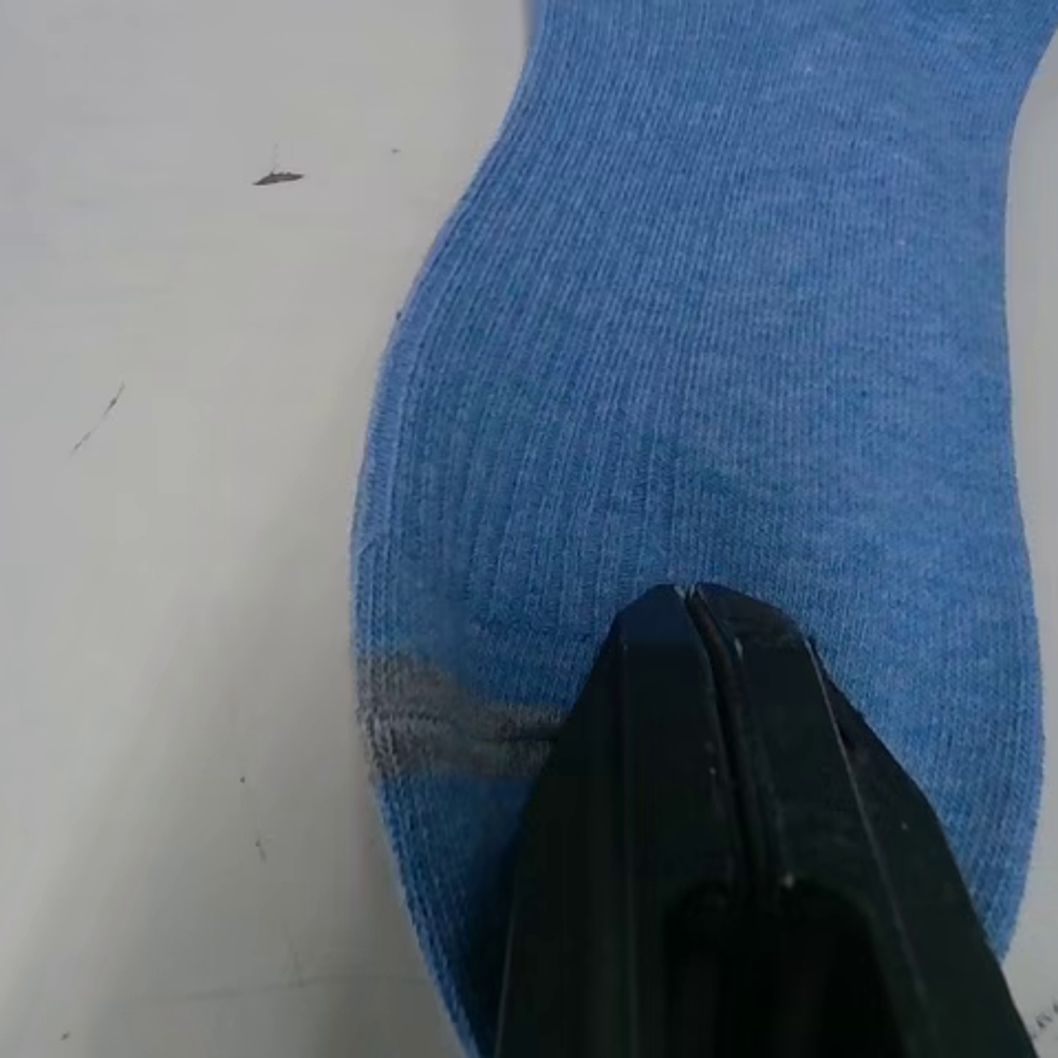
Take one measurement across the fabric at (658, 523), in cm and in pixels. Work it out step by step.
Real size ≈ 7.7 cm
Endpoints: (358, 514), (1021, 534)
Apparent size = √((1021 - 358)² + (534 - 514)²) = 663 px
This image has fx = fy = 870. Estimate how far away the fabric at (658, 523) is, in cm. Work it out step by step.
Distance from the camera = focal length · real size / apparent size = 870 · 7.7 / 663 = 10.1 cm
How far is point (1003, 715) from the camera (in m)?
0.093
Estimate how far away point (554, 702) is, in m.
0.086
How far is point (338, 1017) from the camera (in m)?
0.079
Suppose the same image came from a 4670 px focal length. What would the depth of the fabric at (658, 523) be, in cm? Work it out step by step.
Distance from the camera = focal length · real size / apparent size = 4670 · 7.7 / 663 = 54.2 cm
